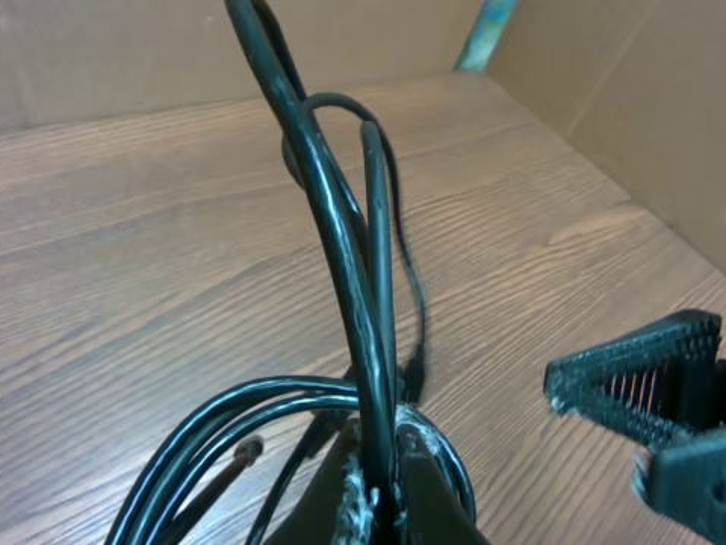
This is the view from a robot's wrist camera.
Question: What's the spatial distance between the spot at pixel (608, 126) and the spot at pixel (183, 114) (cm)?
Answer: It comes to 63.7 cm.

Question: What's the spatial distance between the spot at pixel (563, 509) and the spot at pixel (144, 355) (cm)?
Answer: It comes to 37.1 cm.

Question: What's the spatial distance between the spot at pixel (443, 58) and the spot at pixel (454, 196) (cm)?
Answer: It comes to 34.4 cm.

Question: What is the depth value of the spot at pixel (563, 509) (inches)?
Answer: Somewhere near 16.0 in.

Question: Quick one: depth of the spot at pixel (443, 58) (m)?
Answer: About 0.854 m from the camera.

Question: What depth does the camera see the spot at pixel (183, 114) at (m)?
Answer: The camera is 0.605 m from the spot at pixel (183, 114).

